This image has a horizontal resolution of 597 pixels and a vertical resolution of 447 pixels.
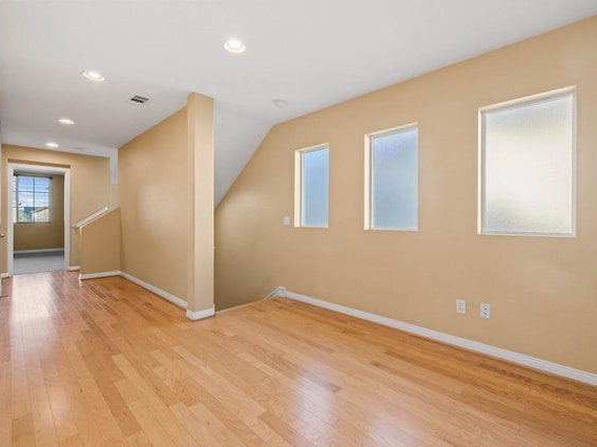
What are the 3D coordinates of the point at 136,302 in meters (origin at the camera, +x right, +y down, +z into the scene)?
(-2.18, 1.07, 3.95)

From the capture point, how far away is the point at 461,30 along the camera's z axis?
7.15 ft

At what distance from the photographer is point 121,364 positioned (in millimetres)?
2304

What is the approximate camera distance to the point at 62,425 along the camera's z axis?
1650 millimetres

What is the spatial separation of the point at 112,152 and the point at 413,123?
605cm

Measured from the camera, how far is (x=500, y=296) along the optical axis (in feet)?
7.85

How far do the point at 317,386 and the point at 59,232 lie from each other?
1020 cm

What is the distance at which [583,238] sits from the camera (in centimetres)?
204

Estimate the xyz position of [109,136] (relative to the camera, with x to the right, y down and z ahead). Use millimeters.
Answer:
(-3200, -1475, 5007)

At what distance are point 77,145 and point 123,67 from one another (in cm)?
373

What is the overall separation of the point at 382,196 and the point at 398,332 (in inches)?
57.9

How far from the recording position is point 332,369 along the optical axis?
2235 mm

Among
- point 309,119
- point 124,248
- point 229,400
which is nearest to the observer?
point 229,400

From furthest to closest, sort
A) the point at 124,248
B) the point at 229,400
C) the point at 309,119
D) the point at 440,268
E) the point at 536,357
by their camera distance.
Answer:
the point at 124,248
the point at 309,119
the point at 440,268
the point at 536,357
the point at 229,400

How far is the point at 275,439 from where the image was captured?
1.54 meters

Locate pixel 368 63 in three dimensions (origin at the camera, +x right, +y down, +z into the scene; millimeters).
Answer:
(647, -1479, 2663)

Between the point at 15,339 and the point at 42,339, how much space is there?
0.24m

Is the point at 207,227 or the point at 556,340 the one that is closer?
the point at 556,340

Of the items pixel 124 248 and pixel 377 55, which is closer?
pixel 377 55

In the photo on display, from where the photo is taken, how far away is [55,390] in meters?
1.97

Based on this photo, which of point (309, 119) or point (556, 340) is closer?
point (556, 340)

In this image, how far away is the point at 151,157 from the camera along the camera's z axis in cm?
460

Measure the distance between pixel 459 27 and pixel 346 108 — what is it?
4.98 ft
